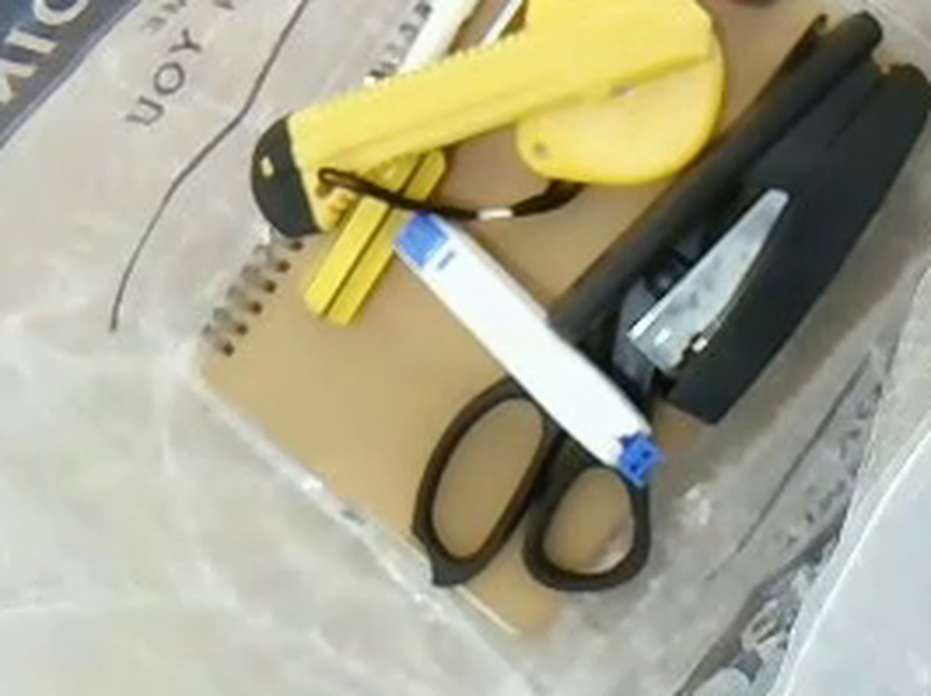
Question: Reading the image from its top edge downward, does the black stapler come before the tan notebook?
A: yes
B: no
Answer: A

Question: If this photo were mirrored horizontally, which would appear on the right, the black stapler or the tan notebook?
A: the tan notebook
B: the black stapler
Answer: A

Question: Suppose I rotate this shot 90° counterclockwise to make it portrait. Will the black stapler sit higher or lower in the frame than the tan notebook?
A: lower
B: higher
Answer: B

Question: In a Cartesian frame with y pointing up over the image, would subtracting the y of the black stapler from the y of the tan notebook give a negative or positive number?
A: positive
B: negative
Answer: B

